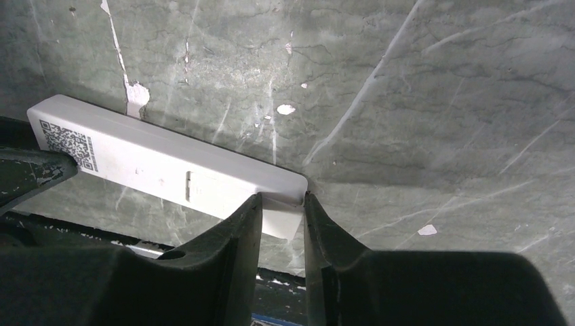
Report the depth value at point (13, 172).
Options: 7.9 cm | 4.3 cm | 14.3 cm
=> 14.3 cm
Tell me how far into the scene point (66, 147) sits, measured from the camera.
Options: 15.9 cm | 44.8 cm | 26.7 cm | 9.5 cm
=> 15.9 cm
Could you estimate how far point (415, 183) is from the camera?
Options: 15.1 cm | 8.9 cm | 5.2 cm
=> 15.1 cm
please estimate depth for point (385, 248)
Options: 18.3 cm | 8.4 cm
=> 18.3 cm
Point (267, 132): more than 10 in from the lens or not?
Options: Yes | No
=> No
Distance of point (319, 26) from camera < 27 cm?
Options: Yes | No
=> Yes
